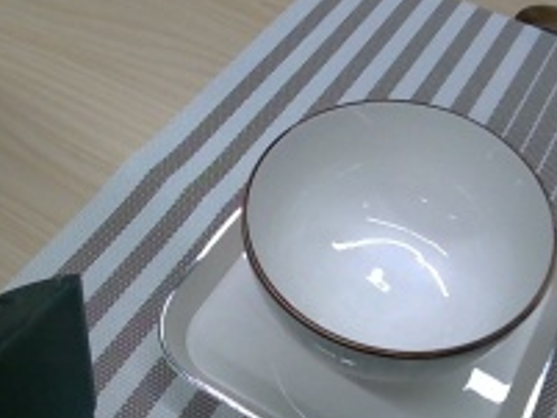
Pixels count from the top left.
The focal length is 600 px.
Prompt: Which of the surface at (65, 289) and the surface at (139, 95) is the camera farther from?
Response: surface at (139, 95)

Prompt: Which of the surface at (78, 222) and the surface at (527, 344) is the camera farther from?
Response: surface at (78, 222)

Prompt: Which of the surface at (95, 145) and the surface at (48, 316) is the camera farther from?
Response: surface at (95, 145)

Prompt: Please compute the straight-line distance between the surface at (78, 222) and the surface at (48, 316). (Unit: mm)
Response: 239

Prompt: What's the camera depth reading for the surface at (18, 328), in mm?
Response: 72

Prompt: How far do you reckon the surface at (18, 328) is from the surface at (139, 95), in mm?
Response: 301

